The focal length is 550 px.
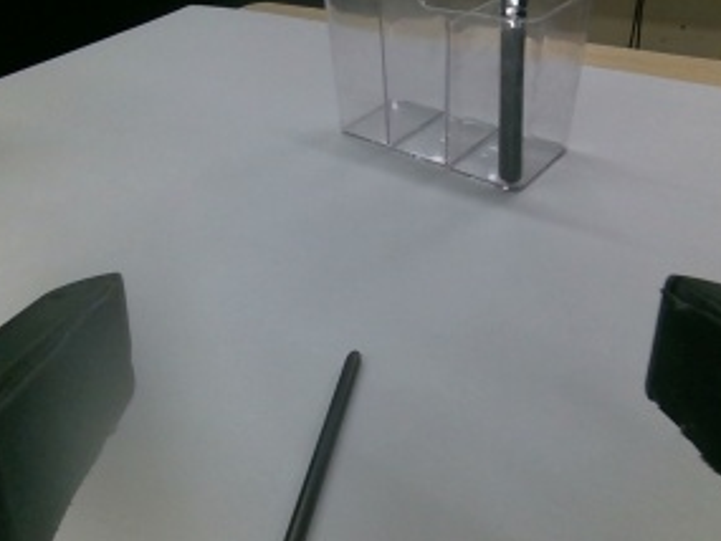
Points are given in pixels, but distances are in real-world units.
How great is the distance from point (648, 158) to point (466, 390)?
0.603ft

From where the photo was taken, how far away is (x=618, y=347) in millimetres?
202

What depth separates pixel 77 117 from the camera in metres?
0.404

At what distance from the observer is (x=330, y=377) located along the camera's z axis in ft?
0.663

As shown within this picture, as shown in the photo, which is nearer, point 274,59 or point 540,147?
point 540,147

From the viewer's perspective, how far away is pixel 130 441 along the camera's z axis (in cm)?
18.8

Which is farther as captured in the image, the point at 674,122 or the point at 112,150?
the point at 112,150

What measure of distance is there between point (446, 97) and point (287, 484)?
0.640 feet

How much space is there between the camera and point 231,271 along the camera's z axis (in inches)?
9.96

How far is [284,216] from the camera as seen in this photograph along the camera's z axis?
282mm

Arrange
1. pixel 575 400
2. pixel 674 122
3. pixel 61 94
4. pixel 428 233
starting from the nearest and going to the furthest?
pixel 575 400 < pixel 428 233 < pixel 674 122 < pixel 61 94

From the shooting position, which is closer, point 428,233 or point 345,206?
point 428,233

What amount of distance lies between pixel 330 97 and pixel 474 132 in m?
0.149

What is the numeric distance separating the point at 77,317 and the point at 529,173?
9.75 inches

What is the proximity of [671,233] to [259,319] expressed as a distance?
7.23 inches

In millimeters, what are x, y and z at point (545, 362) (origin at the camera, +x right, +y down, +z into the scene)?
(66, 33, 200)

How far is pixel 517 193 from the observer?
28.0cm

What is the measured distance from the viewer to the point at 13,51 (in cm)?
78.5

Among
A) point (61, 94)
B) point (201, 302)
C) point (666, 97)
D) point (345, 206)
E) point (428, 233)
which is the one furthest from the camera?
point (61, 94)

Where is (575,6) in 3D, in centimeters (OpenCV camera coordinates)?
(9.4, -11.6, 24.1)

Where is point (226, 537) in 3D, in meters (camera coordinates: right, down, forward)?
(-0.039, 0.078, 0.161)

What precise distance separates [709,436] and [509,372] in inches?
4.64

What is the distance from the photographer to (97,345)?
0.077m
